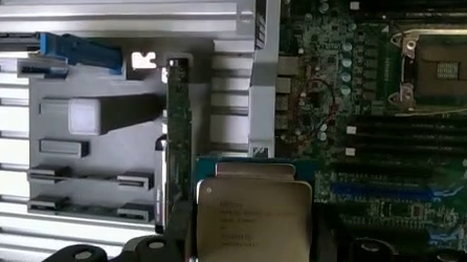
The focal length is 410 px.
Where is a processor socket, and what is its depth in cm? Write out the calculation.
Pixel: (450, 67)
Edge pixels: (449, 29), (449, 107)
Size in pixels = 107 - 29 = 78 px
Physical size ≈ 7.2 cm
Distance = focal length × physical size / size in pixels = 410 × 7.2 / 78 = 37.8 cm
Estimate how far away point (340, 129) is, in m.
0.402
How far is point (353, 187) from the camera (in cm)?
40.4
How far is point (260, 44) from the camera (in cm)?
28.1
